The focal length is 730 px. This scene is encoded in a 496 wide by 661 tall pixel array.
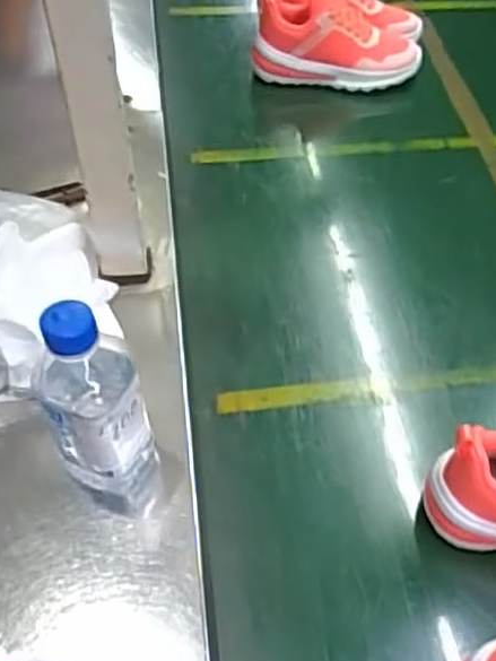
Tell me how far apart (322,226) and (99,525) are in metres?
0.40

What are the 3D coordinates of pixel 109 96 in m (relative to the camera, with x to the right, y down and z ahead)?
(-0.101, -0.171, 0.561)

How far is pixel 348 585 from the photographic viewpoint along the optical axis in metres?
0.53

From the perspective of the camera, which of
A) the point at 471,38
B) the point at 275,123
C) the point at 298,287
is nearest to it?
the point at 298,287

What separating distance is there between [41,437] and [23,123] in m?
0.43

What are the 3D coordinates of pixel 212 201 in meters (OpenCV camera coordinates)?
(-0.037, -0.140, 0.820)

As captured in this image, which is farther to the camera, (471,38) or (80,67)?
(471,38)

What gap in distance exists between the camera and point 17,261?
63.2cm

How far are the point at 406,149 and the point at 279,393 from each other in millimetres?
397

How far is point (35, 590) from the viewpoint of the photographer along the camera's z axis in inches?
19.90

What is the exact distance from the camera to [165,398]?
1.995 ft

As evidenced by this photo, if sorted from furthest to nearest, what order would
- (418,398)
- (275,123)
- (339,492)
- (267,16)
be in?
(275,123), (267,16), (418,398), (339,492)

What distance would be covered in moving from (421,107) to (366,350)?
43.6 cm

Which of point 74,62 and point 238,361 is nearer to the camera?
point 74,62

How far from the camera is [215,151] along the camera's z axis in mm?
857

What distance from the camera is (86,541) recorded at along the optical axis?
526mm

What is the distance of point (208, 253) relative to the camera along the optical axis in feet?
2.48

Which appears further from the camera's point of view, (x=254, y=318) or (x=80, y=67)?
(x=254, y=318)

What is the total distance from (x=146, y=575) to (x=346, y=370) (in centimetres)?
25.5

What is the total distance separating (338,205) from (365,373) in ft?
0.78

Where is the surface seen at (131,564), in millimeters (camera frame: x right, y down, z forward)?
(-82, 166, 515)

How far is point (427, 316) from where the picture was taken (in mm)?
707

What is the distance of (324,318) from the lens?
2.282 ft
